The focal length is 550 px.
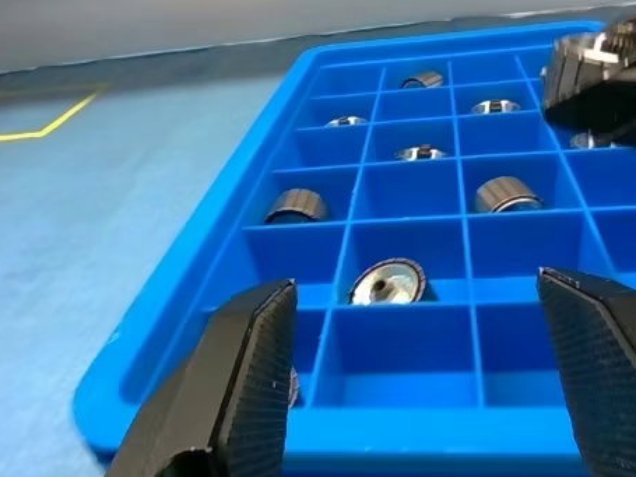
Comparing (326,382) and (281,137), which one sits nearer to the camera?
(326,382)

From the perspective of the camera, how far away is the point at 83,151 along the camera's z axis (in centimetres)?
55.1

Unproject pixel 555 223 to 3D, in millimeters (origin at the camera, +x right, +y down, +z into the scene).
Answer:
(102, -7, 228)

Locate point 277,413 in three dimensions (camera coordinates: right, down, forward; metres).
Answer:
(-0.006, 0.026, 0.085)

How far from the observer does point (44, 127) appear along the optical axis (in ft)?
2.080

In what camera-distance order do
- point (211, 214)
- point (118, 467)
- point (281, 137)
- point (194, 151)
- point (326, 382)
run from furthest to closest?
point (194, 151) → point (281, 137) → point (211, 214) → point (326, 382) → point (118, 467)

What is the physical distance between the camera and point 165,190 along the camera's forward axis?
445mm

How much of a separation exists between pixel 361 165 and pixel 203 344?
0.224 metres

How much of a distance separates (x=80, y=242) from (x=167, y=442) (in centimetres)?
36.5

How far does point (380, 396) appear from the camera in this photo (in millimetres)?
211

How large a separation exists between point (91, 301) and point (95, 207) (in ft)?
0.419

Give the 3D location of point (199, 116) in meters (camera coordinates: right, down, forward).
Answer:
(-0.121, -0.126, 0.578)

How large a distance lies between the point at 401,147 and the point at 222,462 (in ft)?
0.986

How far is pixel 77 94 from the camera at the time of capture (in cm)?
72.4

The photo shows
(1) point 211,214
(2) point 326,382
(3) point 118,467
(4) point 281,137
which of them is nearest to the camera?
(3) point 118,467

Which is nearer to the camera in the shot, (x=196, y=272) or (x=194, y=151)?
(x=196, y=272)

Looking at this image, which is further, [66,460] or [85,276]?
[85,276]

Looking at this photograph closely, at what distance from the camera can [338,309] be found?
0.209 metres

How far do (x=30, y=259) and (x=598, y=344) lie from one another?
1.293 ft

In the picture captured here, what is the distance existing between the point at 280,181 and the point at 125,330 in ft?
0.469

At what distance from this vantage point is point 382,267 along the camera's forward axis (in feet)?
0.758

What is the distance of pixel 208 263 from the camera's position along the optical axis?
0.231 metres

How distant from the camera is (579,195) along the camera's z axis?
235 millimetres
